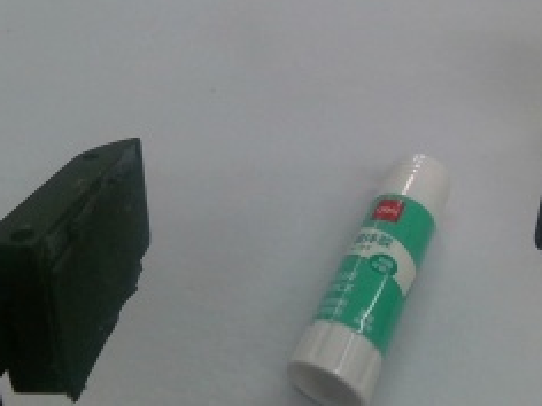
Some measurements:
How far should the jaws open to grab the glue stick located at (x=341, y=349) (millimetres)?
21 millimetres
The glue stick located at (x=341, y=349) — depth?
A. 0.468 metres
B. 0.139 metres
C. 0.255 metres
B
